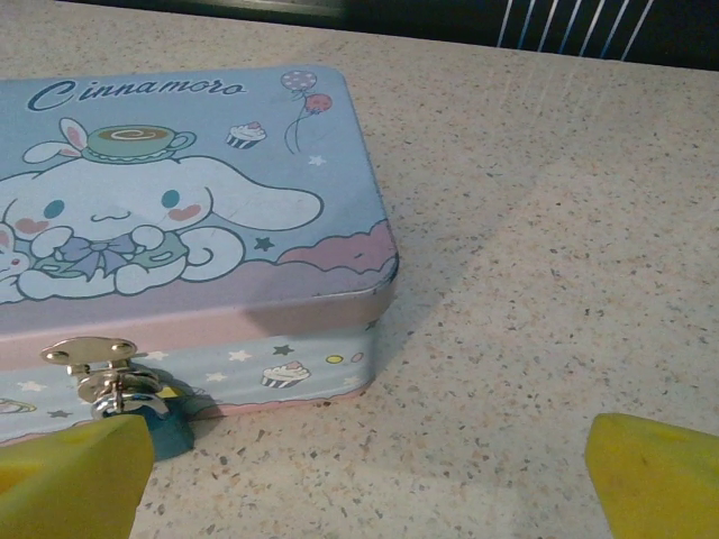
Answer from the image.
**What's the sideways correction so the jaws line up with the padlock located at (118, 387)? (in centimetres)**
Estimate: 7.4 cm left.

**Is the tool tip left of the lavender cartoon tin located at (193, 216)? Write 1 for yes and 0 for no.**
0

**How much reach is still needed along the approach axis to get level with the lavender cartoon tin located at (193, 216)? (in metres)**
Roughly 0.060 m.

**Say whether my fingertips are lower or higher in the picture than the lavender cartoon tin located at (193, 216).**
In the picture, the fingertips appear lower than the lavender cartoon tin located at (193, 216).

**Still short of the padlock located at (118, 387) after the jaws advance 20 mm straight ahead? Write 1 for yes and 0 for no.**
1

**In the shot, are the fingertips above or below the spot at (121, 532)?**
In the shot, the fingertips are above the spot at (121, 532).

